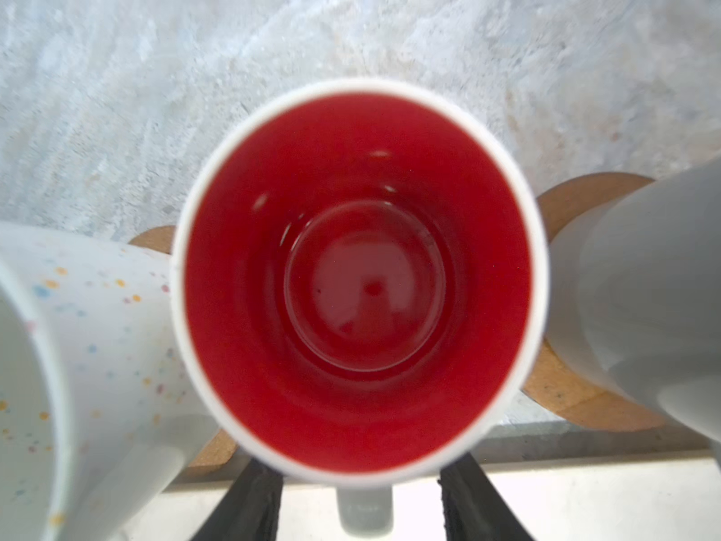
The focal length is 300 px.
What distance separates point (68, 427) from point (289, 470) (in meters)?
0.043

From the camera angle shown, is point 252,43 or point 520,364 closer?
point 520,364

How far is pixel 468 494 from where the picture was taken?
6.9 centimetres

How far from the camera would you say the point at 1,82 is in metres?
0.173

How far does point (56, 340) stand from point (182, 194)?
124 mm

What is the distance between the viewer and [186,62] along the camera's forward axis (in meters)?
0.168

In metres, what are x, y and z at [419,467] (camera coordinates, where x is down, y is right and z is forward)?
(0.040, 0.013, 0.065)

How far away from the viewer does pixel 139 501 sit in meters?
0.079

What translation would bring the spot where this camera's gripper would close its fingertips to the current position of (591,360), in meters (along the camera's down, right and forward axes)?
(-0.023, 0.084, 0.015)

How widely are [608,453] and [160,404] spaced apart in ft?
0.618

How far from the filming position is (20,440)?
4.36 inches

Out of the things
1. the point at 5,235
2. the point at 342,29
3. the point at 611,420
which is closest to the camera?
the point at 5,235

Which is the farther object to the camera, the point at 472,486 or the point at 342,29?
the point at 342,29

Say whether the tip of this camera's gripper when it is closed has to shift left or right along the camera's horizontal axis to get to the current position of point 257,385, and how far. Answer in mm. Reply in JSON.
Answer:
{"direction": "left", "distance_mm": 27}

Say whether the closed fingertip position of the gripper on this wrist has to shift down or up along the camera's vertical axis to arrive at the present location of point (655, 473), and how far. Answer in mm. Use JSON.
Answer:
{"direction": "down", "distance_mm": 34}

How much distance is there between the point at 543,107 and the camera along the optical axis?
0.156 meters

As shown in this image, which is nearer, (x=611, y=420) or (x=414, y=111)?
(x=414, y=111)

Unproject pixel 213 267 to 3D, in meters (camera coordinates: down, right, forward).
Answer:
(-0.001, -0.039, 0.080)

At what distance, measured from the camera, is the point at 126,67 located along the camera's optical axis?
170mm

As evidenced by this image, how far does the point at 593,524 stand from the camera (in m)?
0.140

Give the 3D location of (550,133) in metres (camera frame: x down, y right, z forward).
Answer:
(-0.064, 0.095, 0.155)

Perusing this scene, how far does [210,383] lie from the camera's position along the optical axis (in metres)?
0.069

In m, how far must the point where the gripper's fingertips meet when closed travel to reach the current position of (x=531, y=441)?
0.103

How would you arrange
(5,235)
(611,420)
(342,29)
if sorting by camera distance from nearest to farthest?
(5,235) < (611,420) < (342,29)

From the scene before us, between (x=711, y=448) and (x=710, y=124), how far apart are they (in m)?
0.142

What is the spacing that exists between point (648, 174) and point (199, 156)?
0.228m

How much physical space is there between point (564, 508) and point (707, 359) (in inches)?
4.59
